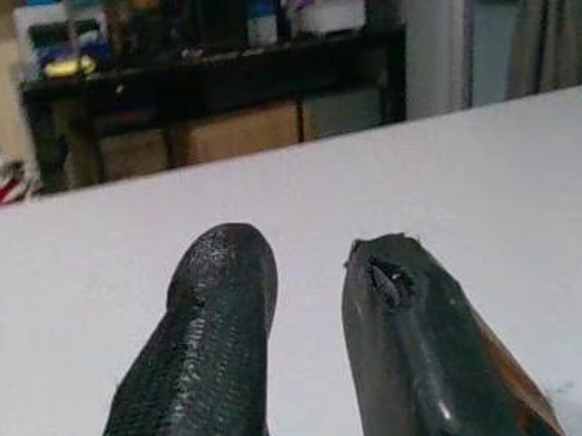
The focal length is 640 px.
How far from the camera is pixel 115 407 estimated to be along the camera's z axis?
69 mm

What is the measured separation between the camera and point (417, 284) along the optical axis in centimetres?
7.6

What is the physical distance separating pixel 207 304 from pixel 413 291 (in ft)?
0.078

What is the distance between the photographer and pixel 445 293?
75mm

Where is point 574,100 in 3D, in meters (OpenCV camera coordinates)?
(0.429, -0.178, 0.980)

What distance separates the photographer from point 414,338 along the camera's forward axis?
0.233ft

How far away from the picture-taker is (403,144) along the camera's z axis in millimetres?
871

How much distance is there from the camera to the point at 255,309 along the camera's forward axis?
0.073 m

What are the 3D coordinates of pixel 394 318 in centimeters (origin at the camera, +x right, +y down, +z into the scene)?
(1.2, 1.2, 7.5)

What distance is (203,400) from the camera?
6.4 cm

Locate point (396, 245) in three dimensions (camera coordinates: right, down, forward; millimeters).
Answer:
(14, 4, 87)

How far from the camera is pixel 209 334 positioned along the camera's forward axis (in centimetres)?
6.9

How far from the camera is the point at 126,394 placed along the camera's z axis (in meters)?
0.069
